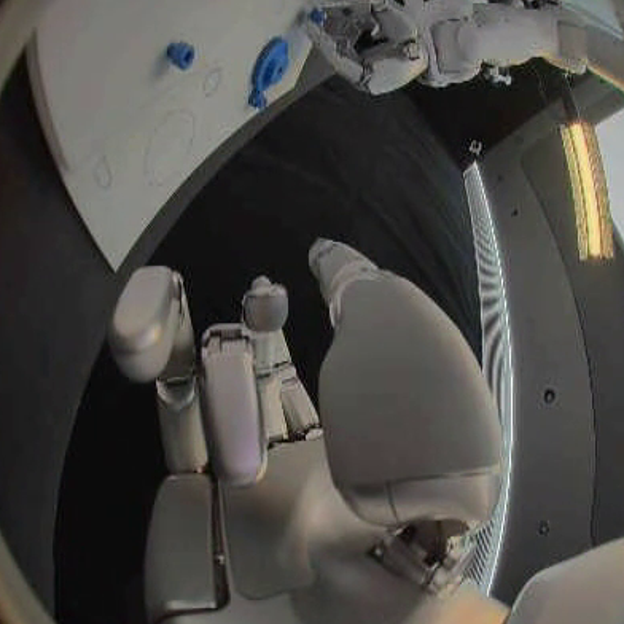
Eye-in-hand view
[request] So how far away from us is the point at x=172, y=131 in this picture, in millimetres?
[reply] 144mm
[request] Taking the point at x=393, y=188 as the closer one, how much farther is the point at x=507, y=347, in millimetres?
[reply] 185mm
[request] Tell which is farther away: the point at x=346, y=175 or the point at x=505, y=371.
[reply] The point at x=505, y=371
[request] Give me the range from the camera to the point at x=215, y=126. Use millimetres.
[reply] 203mm
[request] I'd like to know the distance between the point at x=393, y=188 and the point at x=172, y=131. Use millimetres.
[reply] 1252mm
